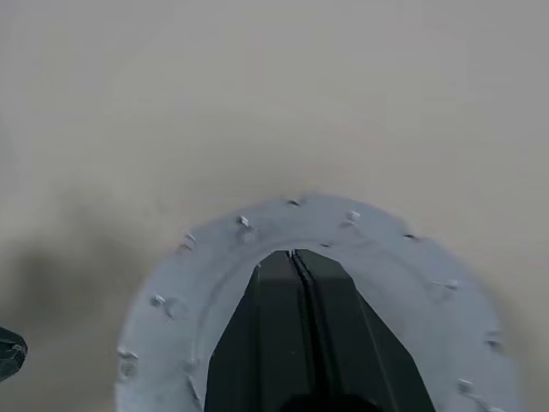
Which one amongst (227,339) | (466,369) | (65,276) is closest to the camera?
(227,339)

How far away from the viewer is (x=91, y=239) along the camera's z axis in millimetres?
183

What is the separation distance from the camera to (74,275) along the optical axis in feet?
0.566

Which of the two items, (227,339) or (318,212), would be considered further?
(318,212)

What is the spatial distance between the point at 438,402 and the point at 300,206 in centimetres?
5.5

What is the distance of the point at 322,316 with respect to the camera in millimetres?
68

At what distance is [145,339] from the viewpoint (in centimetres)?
9.4

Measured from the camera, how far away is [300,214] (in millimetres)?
116

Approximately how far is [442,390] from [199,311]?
5.2cm

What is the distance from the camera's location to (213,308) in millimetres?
99

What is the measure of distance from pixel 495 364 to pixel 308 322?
0.046 m

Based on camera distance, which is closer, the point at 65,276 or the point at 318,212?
the point at 318,212

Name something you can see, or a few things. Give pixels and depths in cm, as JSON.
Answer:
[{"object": "lid", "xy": [224, 273], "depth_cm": 10.4}]

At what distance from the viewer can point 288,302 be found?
70 mm

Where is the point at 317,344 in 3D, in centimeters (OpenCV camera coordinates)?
(0.6, 2.1, 6.5)

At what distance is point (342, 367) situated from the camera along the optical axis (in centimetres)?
6.0

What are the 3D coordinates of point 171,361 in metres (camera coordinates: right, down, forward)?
(-0.022, 0.033, 0.090)

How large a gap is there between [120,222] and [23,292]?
4.8cm
